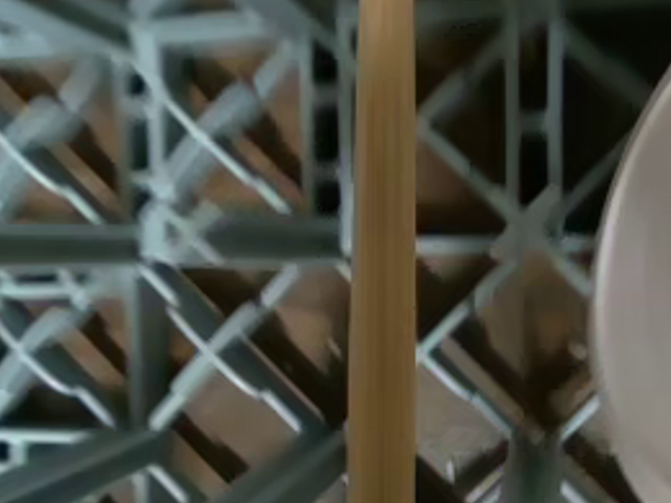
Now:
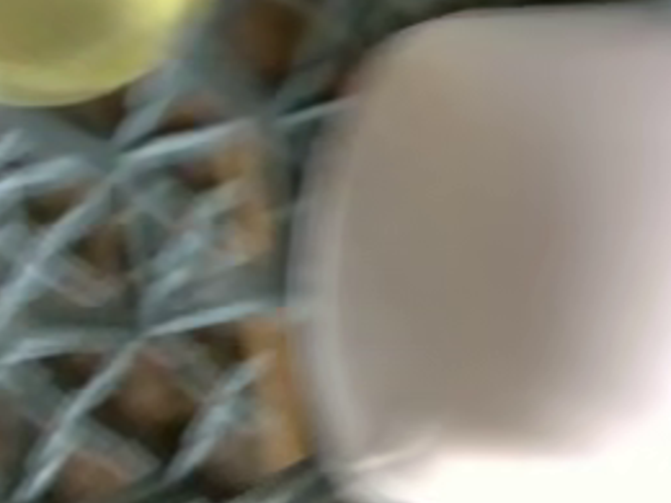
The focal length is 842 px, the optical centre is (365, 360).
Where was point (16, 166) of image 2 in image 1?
[185, 13]
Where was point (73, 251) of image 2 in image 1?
[246, 135]
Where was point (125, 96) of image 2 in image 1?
out of view
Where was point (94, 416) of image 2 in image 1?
[244, 344]
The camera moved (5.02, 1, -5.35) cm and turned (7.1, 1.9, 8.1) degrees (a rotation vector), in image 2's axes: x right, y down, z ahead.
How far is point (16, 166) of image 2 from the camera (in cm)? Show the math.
In image 1: (185, 13)
Lens distortion: small
With the camera's turn undone = (185, 13) rotated by (-7.1, -1.9, -8.1) degrees = (125, 156)
Shift in x = 125 − 16 = 109 px
Pixels from centre = 125 − 365 = -240 px
Depth = (focal length × move right − pixels from centre × move ahead) ÷ shift = (842 × 5.02 − (-240) × (-5.35)) ÷ 109 = (4226.84 − 1284) ÷ 109 = 2942.84 ÷ 109 = 27.0 cm
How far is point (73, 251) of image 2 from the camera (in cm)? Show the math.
In image 1: (246, 135)
Lens distortion: small
With the camera's turn undone = (246, 135) rotated by (-7.1, -1.9, -8.1) degrees = (198, 263)
Shift in x = 198 − 73 = 125 px
Pixels from centre = 198 − 365 = -167 px
Depth = (focal length × move right − pixels from centre × move ahead) ÷ shift = (842 × 5.02 − (-167) × (-5.35)) ÷ 125 = (4226.84 − 893.45) ÷ 125 = 3333.39 ÷ 125 = 26.7 cm
